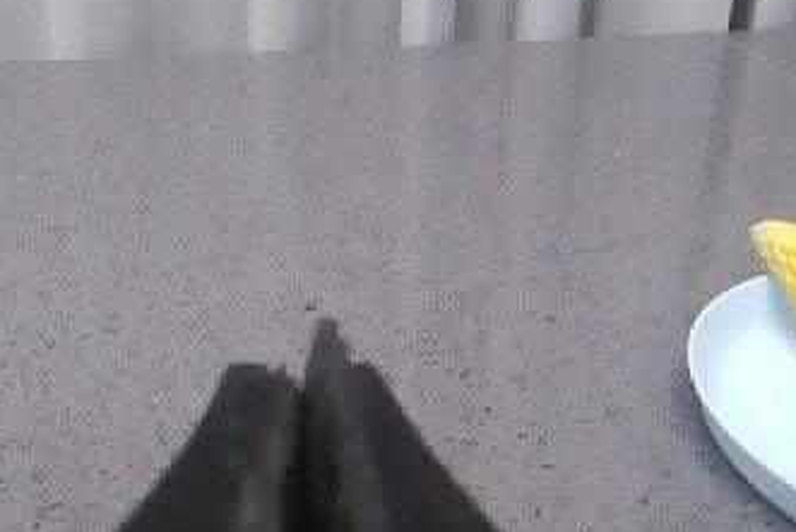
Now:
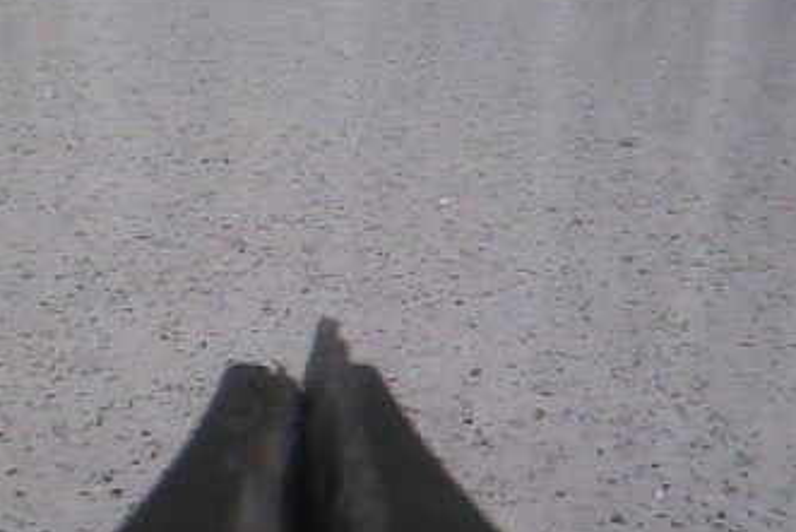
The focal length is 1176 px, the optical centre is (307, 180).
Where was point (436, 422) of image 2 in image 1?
out of view
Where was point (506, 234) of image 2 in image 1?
hidden
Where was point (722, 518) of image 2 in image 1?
out of view
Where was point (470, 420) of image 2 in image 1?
out of view
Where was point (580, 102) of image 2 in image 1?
[271, 261]
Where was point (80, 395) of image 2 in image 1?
out of view
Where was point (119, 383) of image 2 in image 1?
out of view
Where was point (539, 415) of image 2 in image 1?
out of view
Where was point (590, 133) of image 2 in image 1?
[278, 298]
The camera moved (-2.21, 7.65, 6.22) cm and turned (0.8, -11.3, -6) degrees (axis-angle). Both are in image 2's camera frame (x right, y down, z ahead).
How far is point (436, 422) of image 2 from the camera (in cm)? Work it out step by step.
Same point in image 1: out of view, so can't triangulate
Estimated depth: about 26.1 cm
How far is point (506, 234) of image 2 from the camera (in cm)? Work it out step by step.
Same point in image 1: hidden, so can't triangulate
Estimated depth: about 34.7 cm
